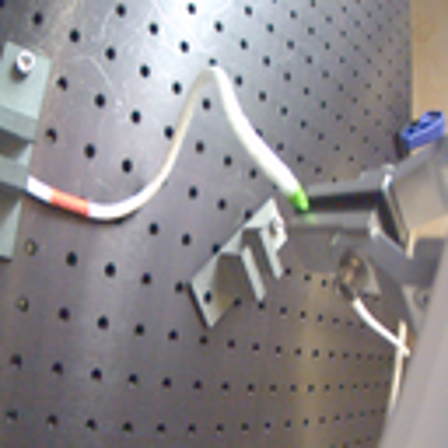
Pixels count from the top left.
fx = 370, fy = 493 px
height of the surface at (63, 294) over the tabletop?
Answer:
Its height is 0.0 centimetres.
